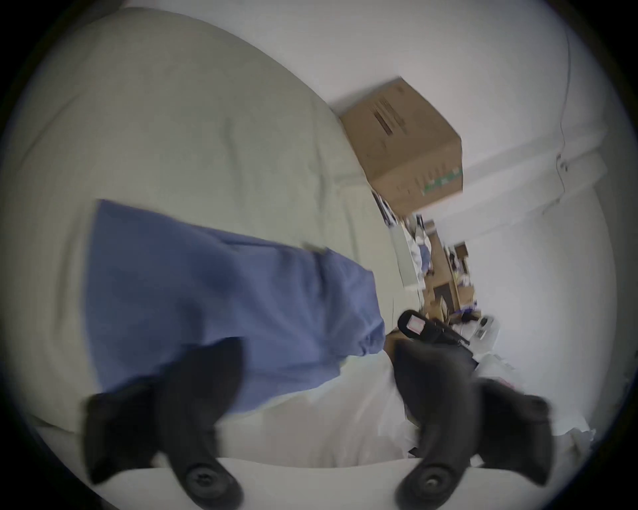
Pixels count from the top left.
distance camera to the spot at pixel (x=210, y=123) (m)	0.198
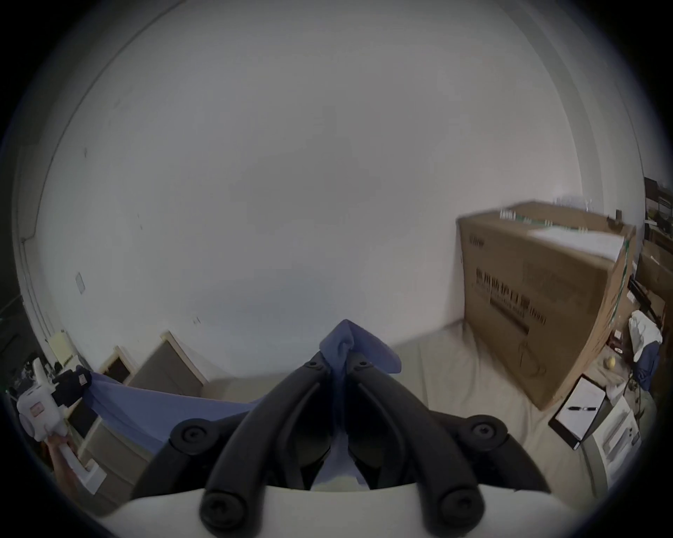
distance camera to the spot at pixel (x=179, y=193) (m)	0.609
